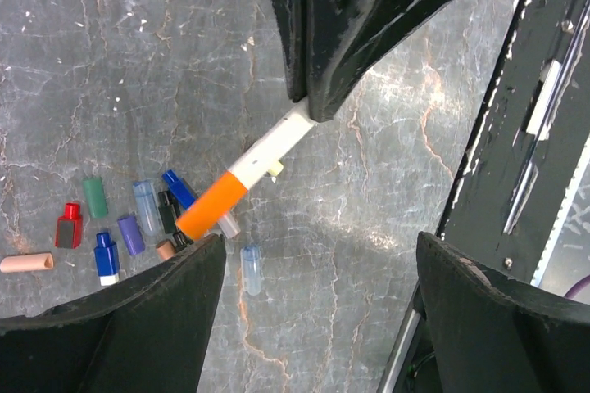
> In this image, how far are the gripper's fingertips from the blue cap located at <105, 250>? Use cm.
It measures 20.9 centimetres.
